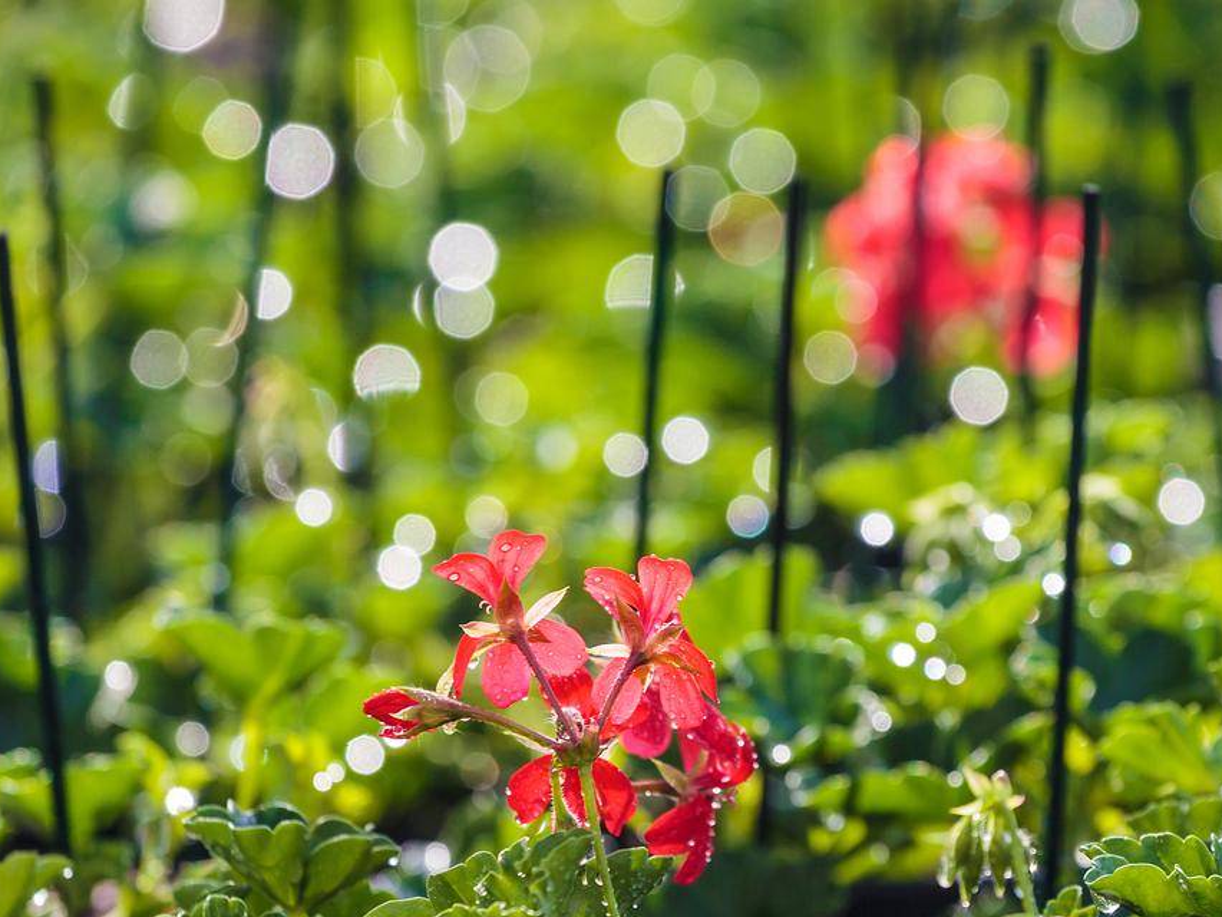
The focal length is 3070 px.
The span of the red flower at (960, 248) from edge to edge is 4 inches.
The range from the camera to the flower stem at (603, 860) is 27 inches.
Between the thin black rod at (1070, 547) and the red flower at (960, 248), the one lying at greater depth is the red flower.
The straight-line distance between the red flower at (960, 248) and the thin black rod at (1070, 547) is 21 inches.
